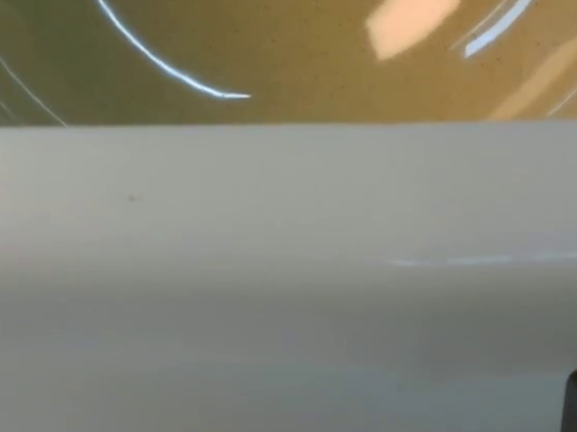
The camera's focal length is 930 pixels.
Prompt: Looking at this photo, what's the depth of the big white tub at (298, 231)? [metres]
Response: 0.102m

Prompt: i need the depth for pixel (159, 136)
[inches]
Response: 4.5in

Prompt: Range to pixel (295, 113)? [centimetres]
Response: 35.4cm

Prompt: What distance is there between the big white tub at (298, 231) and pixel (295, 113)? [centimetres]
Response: 25.5cm

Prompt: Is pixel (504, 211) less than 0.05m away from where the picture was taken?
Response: No

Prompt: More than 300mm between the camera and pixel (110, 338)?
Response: No

